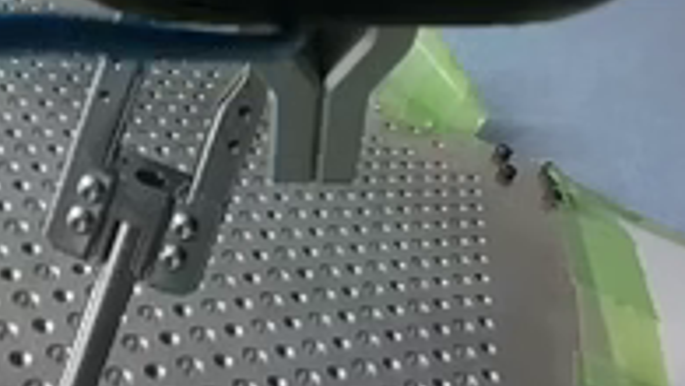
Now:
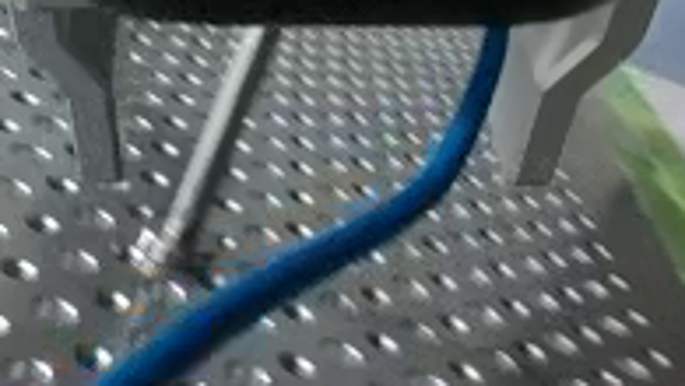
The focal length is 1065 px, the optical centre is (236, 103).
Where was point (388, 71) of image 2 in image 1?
[341, 302]
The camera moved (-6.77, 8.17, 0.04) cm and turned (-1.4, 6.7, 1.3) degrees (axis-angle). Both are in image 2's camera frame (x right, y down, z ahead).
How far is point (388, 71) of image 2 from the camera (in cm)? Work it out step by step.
In image 1: (341, 302)
Lens distortion: small
Corrected for the turn = (341, 302) rotated by (1.4, -6.7, -1.3) degrees = (220, 273)
Disparity in y = 273 − 71 = 202 px
Pixels from centre = 273 − 103 = 170 px
Depth = (focal length × move down − pixels from centre × move ahead) ÷ disparity = (1065 × 8.17 − 170 × 0.04) ÷ 202 = (8701.05 − 6.8) ÷ 202 = 8694.25 ÷ 202 = 43.0 cm
